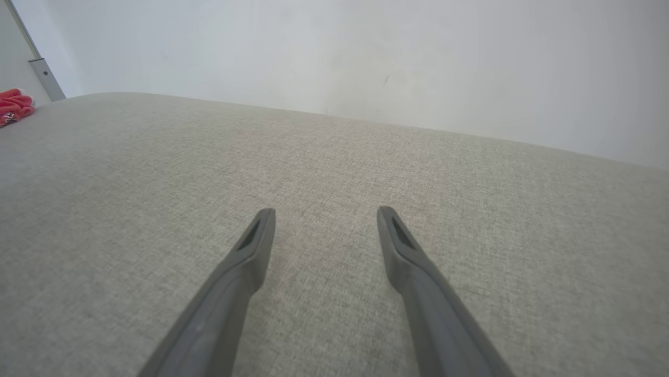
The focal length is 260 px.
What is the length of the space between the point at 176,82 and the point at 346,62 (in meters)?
0.48

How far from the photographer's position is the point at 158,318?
0.09 meters

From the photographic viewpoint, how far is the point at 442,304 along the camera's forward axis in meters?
0.07

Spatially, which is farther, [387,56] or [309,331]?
[387,56]

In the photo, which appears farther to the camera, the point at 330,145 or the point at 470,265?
the point at 330,145

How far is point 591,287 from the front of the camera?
0.289 ft

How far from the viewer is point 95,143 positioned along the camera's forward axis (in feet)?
0.67

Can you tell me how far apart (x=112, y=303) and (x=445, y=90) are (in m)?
0.44

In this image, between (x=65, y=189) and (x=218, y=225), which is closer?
(x=218, y=225)

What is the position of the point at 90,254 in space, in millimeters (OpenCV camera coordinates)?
(-105, 29, 107)

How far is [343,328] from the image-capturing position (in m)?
0.08

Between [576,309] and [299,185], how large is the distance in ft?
0.41

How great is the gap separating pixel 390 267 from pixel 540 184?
0.389ft

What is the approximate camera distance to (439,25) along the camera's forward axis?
13.82 inches

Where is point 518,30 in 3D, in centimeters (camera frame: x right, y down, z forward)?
(23.9, -20.2, 31.5)

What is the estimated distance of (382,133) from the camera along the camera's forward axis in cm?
20.8

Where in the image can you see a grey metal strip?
[46, 78]

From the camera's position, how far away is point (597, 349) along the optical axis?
72 millimetres
